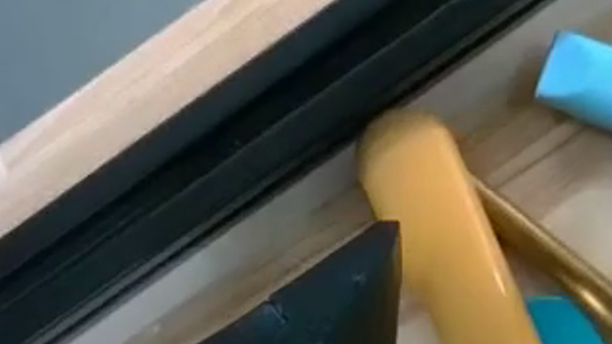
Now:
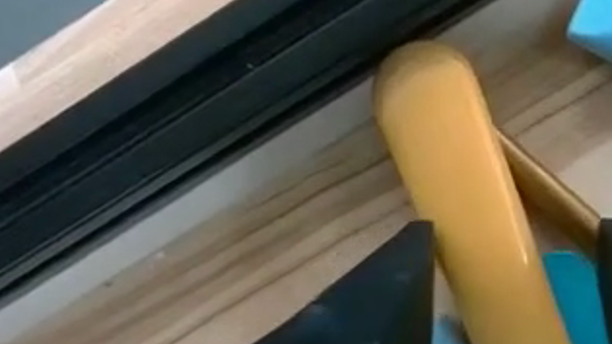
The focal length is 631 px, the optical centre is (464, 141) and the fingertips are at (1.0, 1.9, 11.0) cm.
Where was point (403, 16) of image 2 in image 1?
[382, 88]
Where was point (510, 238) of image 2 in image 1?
[488, 273]
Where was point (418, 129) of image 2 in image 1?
[400, 185]
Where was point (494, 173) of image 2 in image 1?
[471, 217]
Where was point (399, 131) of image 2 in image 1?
[382, 189]
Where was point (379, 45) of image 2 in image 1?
[359, 117]
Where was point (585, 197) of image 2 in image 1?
[567, 242]
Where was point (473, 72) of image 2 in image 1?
[449, 133]
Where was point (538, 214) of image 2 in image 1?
[522, 260]
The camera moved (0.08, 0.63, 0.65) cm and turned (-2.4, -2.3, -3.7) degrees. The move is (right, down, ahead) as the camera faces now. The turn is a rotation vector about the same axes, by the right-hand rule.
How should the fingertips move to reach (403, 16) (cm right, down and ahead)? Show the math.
In image 1: (382, 88)
Lens distortion: small
Corrected for the turn = (382, 88) rotated by (2.4, 2.3, 3.7) degrees = (412, 57)
Shift in y = 57 - 16 = 41 px
Pixels from centre = 57 - 141 = -84 px
Depth = (focal length * move down - pixels from centre * move ahead) / shift = (631 * 0.63 - (-84) * 0.65) / 41 = (397.53 - (-54.6)) / 41 = 452.13 / 41 = 11.0 cm
Right of the camera = (x - centre x) * depth / focal length = (403 - 464) * 11.0 / 631 = -1.1 cm
Down from the camera = (y - centre y) * depth / focal length = (16 - 141) * 11.0 / 631 = -2.2 cm
Offset = (right, down, depth) - fingertips = (-1.1, -2.2, 11.0) - (1.0, 1.9, 11.0) = (-2.1, -4.1, 0.0) cm
Between the fingers? no
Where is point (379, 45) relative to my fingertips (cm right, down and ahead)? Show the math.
In image 1: (359, 117)
Lens distortion: small
Corrected for the turn = (359, 117) rotated by (2.4, 2.3, 3.7) degrees = (387, 85)
Shift in y = 85 - 45 = 40 px
Pixels from centre = 85 - 141 = -56 px
Depth = (focal length * move down - pixels from centre * move ahead) / shift = (631 * 0.63 - (-56) * 0.65) / 40 = (397.53 - (-36.4)) / 40 = 433.93 / 40 = 10.8 cm
Right of the camera = (x - centre x) * depth / focal length = (379 - 464) * 10.8 / 631 = -1.5 cm
Down from the camera = (y - centre y) * depth / focal length = (45 - 141) * 10.8 / 631 = -1.6 cm
Offset = (right, down, depth) - fingertips = (-1.5, -1.6, 10.8) - (1.0, 1.9, 11.0) = (-2.5, -3.5, -0.2) cm
Between the fingers? no
